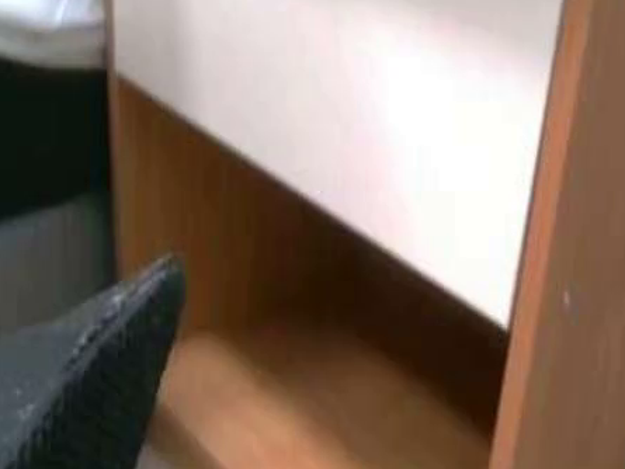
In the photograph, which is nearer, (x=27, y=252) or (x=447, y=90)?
(x=447, y=90)

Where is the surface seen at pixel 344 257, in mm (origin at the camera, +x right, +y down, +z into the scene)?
(42, 21, 840)

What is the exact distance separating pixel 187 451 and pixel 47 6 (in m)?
0.29

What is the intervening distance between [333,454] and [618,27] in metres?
0.40

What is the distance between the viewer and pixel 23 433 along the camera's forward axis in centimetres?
8.5

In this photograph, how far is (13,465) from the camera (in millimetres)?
82

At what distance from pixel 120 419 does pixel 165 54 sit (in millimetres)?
408

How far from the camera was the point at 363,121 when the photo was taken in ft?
1.16

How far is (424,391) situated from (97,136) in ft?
1.12

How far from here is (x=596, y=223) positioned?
12.76 inches

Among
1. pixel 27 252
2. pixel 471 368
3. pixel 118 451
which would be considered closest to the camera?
pixel 118 451

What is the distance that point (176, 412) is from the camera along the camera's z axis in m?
0.63

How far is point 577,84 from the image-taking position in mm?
263

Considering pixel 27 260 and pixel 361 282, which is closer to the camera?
pixel 27 260

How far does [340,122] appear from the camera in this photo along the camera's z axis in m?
0.37

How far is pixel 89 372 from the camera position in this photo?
9.5 centimetres

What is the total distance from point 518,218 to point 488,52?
0.185 feet

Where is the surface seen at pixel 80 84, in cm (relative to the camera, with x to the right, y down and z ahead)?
(-17.7, -8.8, 57.2)

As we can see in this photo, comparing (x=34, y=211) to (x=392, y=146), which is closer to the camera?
(x=392, y=146)

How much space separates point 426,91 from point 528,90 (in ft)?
0.18

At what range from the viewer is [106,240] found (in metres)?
0.64

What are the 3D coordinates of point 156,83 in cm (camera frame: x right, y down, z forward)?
(-10.7, -8.0, 50.9)

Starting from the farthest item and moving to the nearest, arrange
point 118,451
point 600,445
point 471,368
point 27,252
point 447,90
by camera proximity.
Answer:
point 471,368
point 27,252
point 600,445
point 447,90
point 118,451
